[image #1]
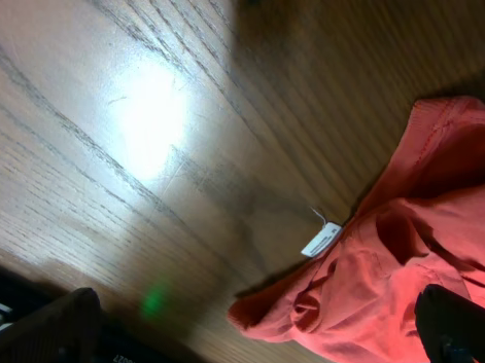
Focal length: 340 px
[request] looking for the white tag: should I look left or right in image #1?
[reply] right
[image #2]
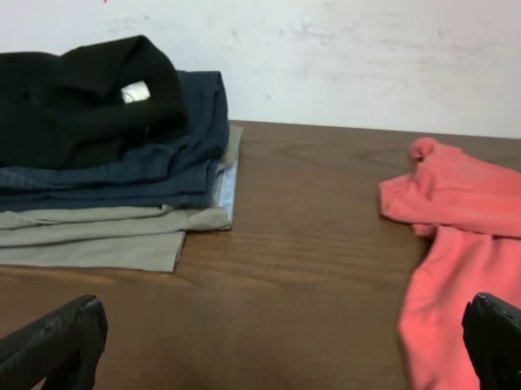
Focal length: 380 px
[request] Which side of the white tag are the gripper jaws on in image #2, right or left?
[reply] right
